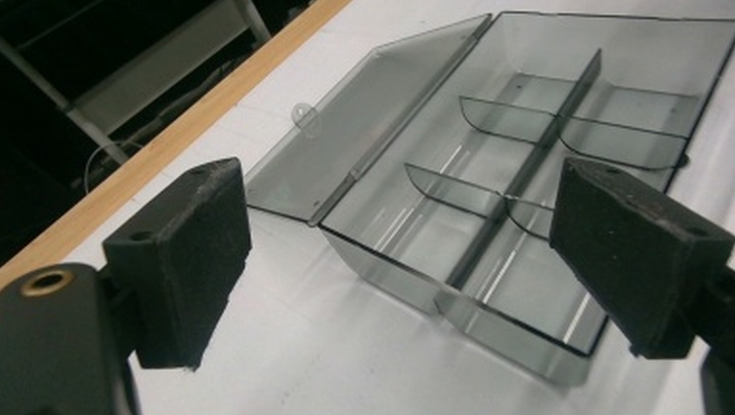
What distance separates the box at (508, 211) from the camera (centimeters)? Round it. Write numbers in words. Answer: Twenty centimetres
From this vantage point, how far off is the spot at pixel (276, 396) (centimeters)? Round it. Write numbers in words. Answer: Nineteen centimetres
How far is the spot at pixel (330, 333) from where the picture was taken (centimeters)? Round it. Write numbers in words. Answer: Twenty-one centimetres
Distance from camera to the spot at pixel (259, 136): does it exceed 50 centimetres? Answer: No
